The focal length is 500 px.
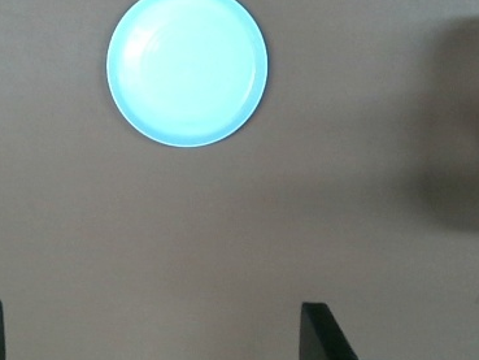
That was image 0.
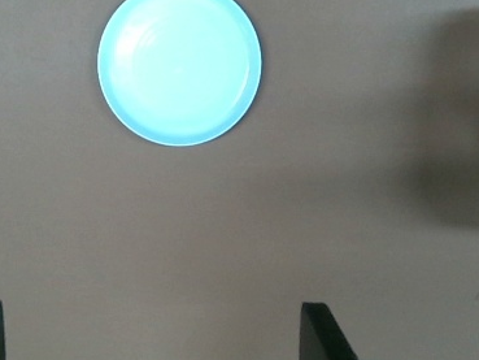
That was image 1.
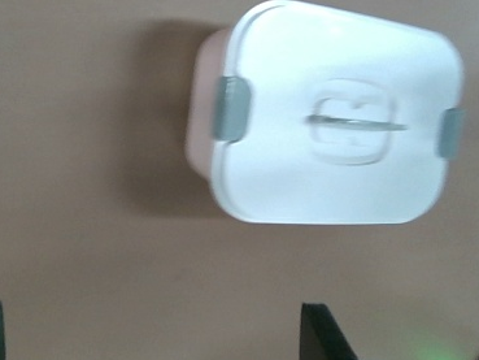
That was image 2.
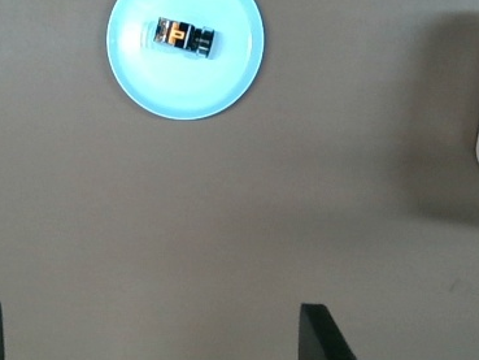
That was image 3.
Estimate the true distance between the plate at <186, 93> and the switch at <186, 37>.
Roughly 7.1cm.
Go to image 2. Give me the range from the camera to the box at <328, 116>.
Roughly 56.8cm from the viewpoint.
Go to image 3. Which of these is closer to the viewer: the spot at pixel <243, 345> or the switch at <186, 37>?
It looks like the switch at <186, 37> is nearer.
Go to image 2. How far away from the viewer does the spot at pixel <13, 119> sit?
Maybe 54.9cm.
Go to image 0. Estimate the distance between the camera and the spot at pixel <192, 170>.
Close to 61.3cm.
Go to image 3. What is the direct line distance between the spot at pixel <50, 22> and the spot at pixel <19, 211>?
I'd say 24.1cm.
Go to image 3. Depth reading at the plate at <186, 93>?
It's about 60.3cm away.
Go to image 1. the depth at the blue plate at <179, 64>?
The blue plate at <179, 64> sits about 56.6cm away.
